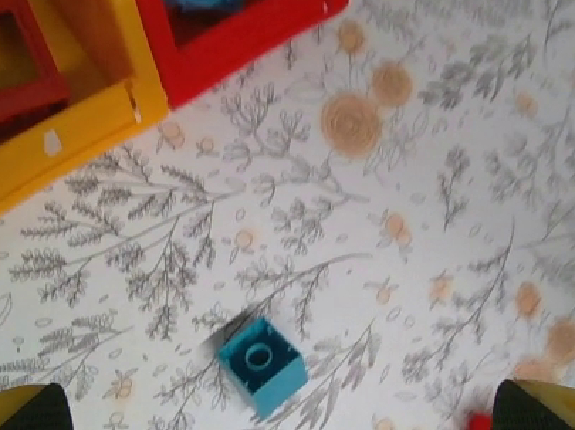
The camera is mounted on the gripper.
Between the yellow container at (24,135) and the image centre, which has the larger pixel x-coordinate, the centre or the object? The centre.
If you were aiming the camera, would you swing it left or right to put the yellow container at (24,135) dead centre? Left.
